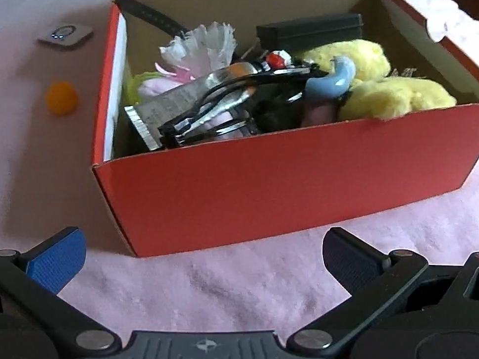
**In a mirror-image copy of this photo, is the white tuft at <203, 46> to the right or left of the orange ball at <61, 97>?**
Left.

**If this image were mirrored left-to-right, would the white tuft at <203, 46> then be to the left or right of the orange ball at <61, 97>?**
Left.

